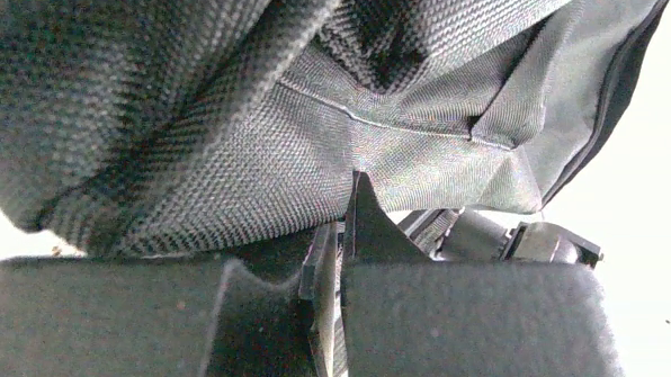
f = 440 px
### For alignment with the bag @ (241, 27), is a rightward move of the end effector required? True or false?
False

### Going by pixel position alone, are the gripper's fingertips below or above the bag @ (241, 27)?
Below

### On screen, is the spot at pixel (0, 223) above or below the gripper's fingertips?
Below

